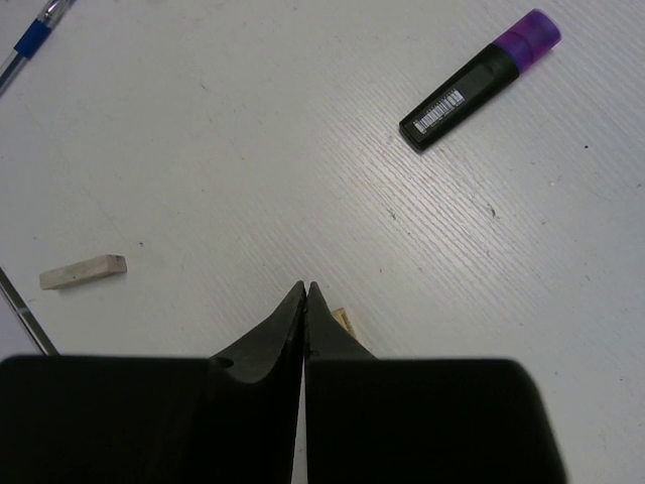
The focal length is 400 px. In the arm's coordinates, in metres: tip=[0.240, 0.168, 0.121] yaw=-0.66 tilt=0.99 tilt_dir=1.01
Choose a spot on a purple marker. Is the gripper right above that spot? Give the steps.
Purple marker: at (534, 35)
Going straight down, the gripper lands at: (339, 289)
Error right in the image ≈ 0.120 m
Error up in the image ≈ 0.152 m
Image right, in the arm's axes = (cos(yaw), sin(yaw)) = (cos(-0.66), sin(-0.66)) = (0.790, -0.613)
Image up, in the arm's axes = (-sin(yaw), cos(yaw)) = (0.613, 0.790)
Move = error right × image right + error up × image up = 0.120 × (0.790, -0.613) + 0.152 × (0.613, 0.790) = (0.188, 0.047) m
Target = tip + move = (0.240, 0.168) + (0.188, 0.047) = (0.428, 0.215) m
Length of the move = √(0.188² + 0.047²) = 0.194 m
Lined up (within 0.02 m)? 0.194 ≥ 0.02, so no
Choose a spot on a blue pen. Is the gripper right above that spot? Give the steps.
Blue pen: at (38, 30)
Going straight down, the gripper lands at: (339, 289)
Error right in the image ≈ -0.230 m
Error up in the image ≈ 0.195 m
Image right, in the arm's axes = (cos(yaw), sin(yaw)) = (cos(-0.66), sin(-0.66)) = (0.790, -0.613)
Image up, in the arm's axes = (-sin(yaw), cos(yaw)) = (0.613, 0.790)
Move = error right × image right + error up × image up = -0.230 × (0.790, -0.613) + 0.195 × (0.613, 0.790) = (-0.062, 0.295) m
Target = tip + move = (0.240, 0.168) + (-0.062, 0.295) = (0.178, 0.463) m
Length of the move = √((-0.062)² + 0.295²) = 0.301 m
Lined up (within 0.02 m)? 0.301 ≥ 0.02, so no
